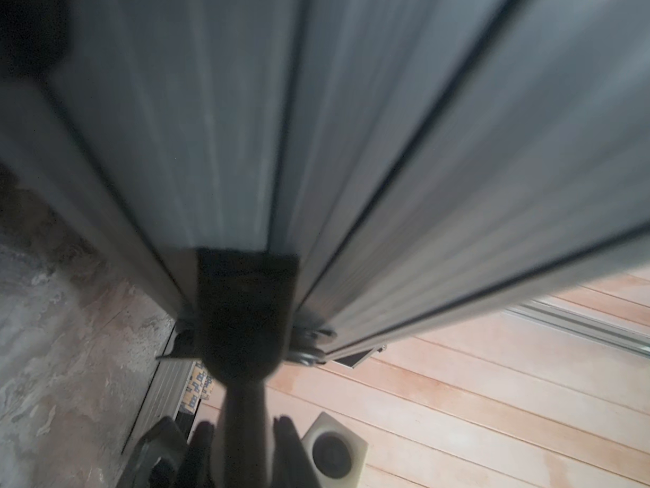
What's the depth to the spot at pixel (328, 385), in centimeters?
76.1 cm
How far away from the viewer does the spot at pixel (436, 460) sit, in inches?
30.0 in
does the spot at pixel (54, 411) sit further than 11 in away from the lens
no
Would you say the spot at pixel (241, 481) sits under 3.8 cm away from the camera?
no
